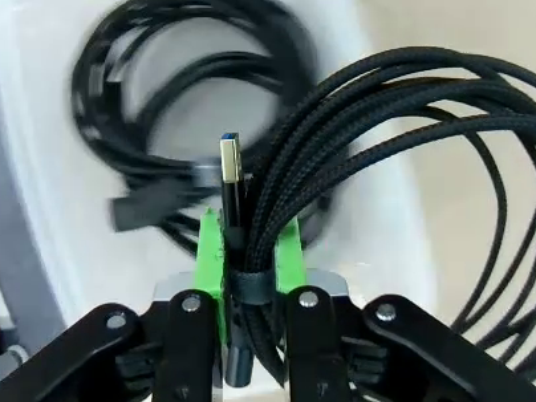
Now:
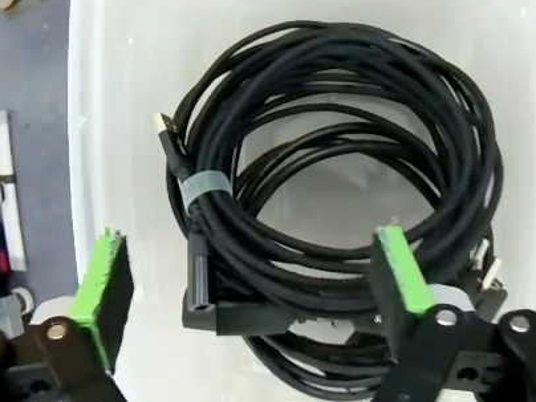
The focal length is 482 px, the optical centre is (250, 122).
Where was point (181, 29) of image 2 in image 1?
[72, 27]
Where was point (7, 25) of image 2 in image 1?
out of view
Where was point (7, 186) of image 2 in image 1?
out of view
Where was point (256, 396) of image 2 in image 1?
hidden
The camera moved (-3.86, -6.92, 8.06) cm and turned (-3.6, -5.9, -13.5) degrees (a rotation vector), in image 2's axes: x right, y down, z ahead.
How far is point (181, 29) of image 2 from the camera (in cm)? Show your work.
In image 1: (72, 27)
Lens distortion: too large to triangulate
Estimated depth ≈ 28.7 cm
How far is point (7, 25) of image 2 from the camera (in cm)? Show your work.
In image 1: out of view, so can't triangulate
Estimated depth ≈ 139.2 cm
